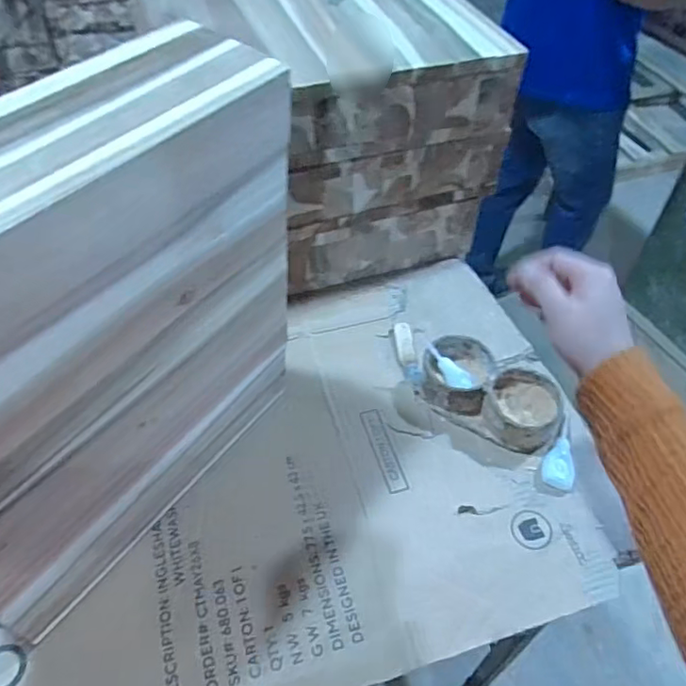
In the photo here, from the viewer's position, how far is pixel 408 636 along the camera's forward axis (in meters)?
0.524

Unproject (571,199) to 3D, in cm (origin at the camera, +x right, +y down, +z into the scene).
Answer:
(57.2, -36.0, 144.1)

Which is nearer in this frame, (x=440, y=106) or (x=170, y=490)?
(x=170, y=490)

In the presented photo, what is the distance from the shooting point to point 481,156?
742mm

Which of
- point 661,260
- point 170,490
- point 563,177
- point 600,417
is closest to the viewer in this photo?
point 600,417

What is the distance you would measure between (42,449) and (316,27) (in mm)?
561

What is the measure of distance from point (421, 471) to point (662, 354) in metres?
1.349

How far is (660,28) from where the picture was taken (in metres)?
1.152

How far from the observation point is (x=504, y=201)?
1.644 metres

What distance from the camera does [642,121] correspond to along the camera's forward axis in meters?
2.436

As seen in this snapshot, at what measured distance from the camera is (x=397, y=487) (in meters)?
0.619

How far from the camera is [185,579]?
22.14 inches

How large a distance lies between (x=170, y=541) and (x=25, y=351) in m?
0.329

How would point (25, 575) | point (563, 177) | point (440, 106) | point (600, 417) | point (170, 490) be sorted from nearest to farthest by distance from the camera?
point (600, 417), point (25, 575), point (170, 490), point (440, 106), point (563, 177)

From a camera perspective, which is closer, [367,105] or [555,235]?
[367,105]

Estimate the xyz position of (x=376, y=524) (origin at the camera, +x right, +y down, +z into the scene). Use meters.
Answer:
(0.034, 0.185, 0.588)

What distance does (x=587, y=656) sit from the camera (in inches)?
47.87

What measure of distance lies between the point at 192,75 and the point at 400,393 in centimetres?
43.7

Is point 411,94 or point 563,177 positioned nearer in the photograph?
point 411,94

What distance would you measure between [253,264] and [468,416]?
335 mm

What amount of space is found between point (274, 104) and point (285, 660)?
463 millimetres

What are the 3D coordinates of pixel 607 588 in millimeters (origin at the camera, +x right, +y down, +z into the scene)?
(255, 237, 555)

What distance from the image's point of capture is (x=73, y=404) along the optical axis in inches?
15.21
